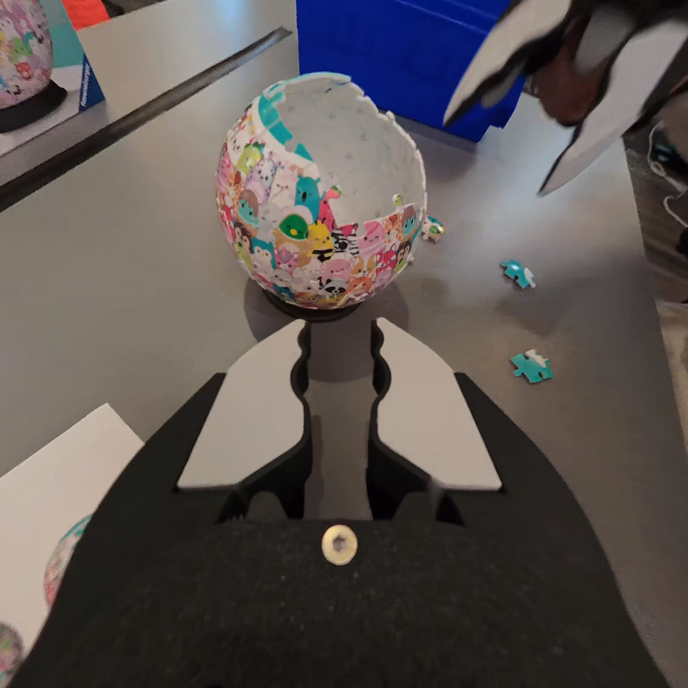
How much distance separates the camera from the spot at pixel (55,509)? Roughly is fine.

15 cm

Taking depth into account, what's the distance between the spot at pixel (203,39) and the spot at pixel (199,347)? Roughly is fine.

49 cm

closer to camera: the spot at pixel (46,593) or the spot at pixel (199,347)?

the spot at pixel (46,593)

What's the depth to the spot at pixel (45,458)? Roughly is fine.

16 cm

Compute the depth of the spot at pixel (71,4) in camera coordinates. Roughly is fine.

113 cm

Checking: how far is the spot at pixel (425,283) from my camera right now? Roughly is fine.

27 cm

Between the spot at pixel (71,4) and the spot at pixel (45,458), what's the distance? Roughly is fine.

192 cm

